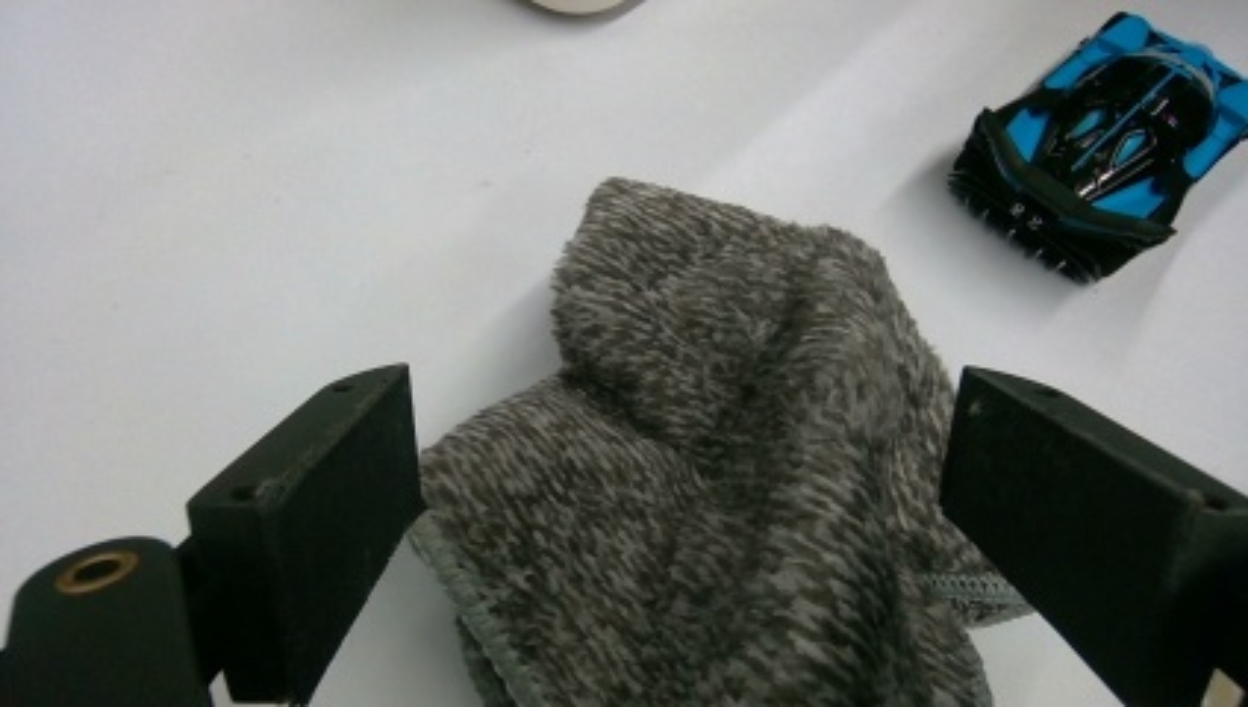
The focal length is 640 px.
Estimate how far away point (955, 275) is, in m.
0.220
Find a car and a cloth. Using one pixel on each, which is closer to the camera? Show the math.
Car: at (1102, 139), depth ≈ 21.2 cm
Cloth: at (722, 443), depth ≈ 14.6 cm
Comparison: 14.6 < 21.2
Closer to the camera: cloth
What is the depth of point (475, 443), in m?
0.136
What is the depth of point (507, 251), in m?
0.216
